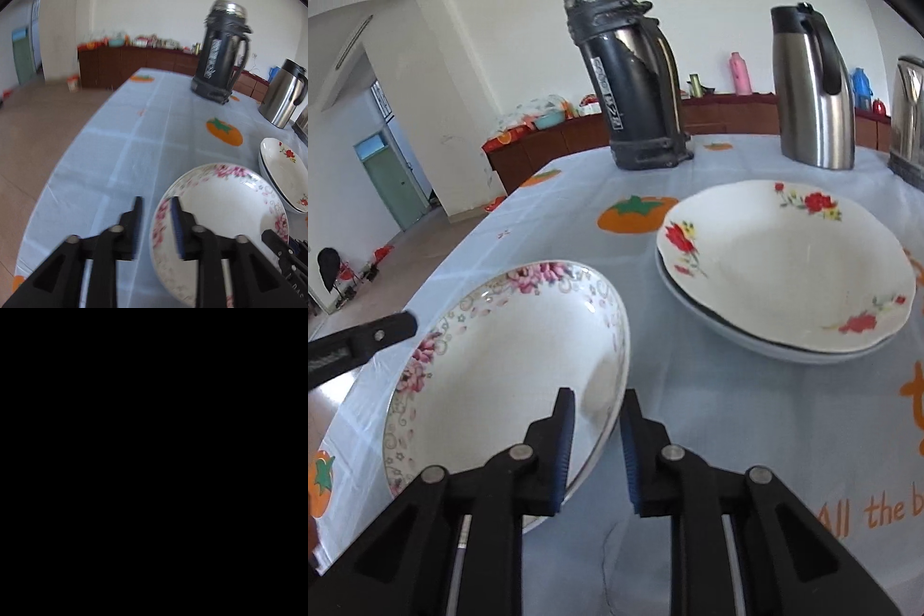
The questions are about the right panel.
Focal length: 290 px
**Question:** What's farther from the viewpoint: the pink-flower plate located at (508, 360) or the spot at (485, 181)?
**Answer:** the spot at (485, 181)

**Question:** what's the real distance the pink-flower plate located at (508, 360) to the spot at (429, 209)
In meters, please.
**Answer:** 6.293 meters

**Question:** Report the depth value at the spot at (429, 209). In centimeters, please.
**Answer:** 481.9 centimeters

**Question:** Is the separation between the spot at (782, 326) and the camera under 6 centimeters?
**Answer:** nope

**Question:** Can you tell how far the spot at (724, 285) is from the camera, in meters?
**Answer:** 0.171 meters

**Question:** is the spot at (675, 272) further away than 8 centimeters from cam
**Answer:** yep

